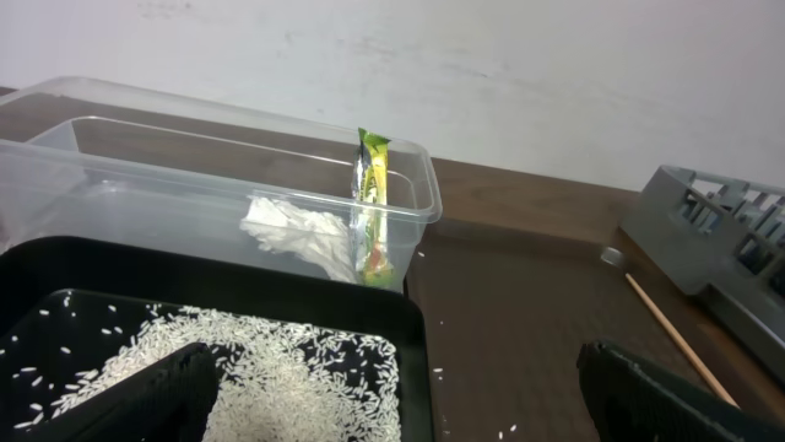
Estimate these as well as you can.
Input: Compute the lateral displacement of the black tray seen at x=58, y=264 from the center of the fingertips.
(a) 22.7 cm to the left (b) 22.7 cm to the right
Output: (a) 22.7 cm to the left
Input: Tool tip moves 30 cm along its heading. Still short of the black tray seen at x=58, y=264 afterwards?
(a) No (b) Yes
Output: (a) No
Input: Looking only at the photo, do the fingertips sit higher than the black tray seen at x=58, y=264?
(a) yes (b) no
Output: (b) no
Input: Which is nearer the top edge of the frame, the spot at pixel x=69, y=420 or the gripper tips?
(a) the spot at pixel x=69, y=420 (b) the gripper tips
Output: (b) the gripper tips
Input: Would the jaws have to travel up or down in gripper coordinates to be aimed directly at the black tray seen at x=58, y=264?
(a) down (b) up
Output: (a) down
